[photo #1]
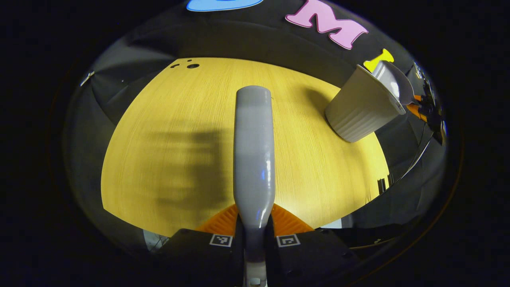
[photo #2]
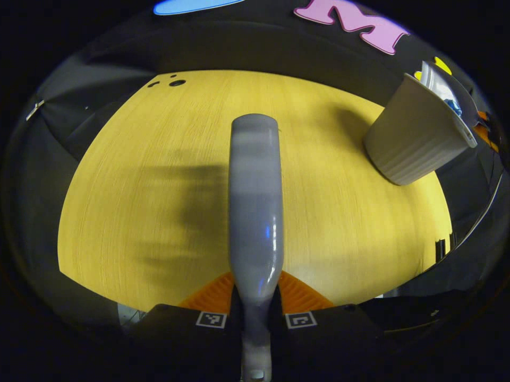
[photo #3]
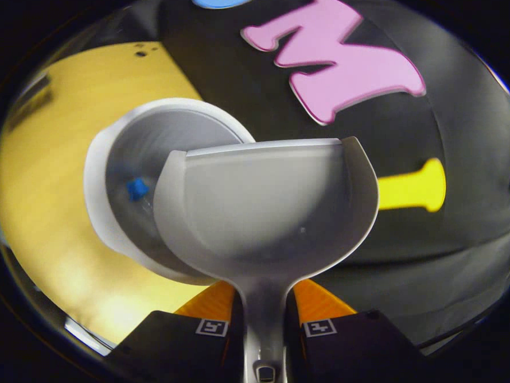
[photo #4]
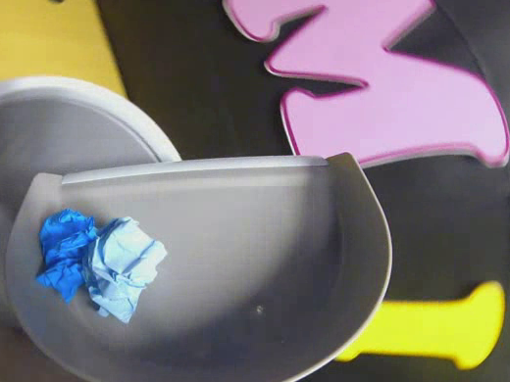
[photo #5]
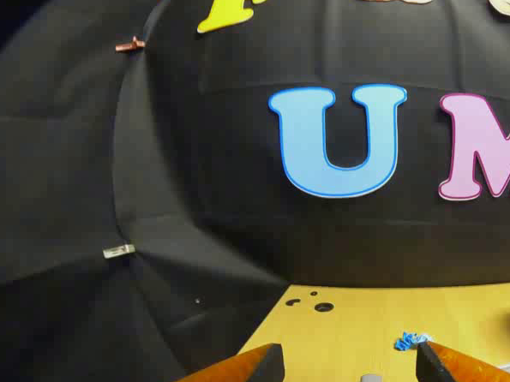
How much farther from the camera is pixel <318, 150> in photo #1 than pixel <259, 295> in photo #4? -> 162 millimetres
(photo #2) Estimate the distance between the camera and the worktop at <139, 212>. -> 215 millimetres
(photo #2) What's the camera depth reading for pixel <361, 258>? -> 220 millimetres
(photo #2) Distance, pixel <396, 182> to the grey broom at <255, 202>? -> 388 millimetres
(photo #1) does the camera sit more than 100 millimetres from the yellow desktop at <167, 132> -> yes
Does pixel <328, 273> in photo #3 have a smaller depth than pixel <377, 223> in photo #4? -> no
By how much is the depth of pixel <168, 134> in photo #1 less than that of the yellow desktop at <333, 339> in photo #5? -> 238 millimetres
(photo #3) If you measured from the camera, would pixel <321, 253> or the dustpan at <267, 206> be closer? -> pixel <321, 253>
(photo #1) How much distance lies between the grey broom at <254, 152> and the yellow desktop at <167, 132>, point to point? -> 245 millimetres
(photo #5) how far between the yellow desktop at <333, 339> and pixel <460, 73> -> 780 millimetres
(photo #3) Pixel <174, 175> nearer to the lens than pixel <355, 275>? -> yes
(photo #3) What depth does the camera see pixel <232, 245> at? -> 160 millimetres
